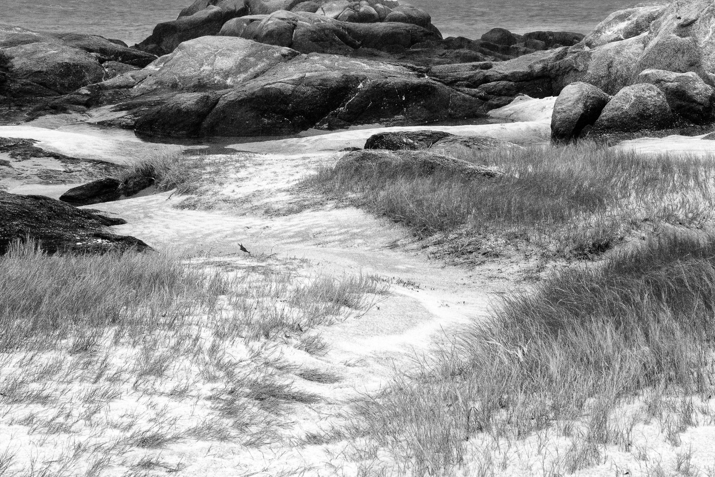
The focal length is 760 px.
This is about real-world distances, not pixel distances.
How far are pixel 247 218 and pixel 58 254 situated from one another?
393 cm

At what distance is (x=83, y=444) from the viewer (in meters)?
3.64

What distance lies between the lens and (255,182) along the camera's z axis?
1316 centimetres

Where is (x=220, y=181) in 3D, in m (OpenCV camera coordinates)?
(-2.38, -0.99, 13.31)

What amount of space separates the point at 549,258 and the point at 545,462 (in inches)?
210

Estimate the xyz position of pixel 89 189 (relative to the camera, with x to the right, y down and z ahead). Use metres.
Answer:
(-4.49, -0.83, 12.86)

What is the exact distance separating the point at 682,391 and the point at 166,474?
107 inches

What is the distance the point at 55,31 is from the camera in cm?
4284

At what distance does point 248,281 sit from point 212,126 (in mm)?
14184

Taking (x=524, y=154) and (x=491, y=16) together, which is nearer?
(x=524, y=154)

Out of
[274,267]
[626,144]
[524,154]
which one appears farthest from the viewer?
[626,144]

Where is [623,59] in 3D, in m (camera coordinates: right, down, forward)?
(7.60, -5.13, 21.66)

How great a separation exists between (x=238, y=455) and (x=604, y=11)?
81590mm

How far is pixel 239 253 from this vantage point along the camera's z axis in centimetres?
882

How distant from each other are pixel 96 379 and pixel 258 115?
16.8 m

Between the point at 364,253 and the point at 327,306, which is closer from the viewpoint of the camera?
the point at 327,306

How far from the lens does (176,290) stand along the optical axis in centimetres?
635

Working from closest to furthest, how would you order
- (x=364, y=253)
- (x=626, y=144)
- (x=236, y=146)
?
1. (x=364, y=253)
2. (x=626, y=144)
3. (x=236, y=146)

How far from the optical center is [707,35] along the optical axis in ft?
62.6

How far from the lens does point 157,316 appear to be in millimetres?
5609

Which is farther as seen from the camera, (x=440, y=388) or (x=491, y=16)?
(x=491, y=16)

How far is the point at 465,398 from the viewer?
4.19 m

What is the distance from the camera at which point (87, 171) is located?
15240mm
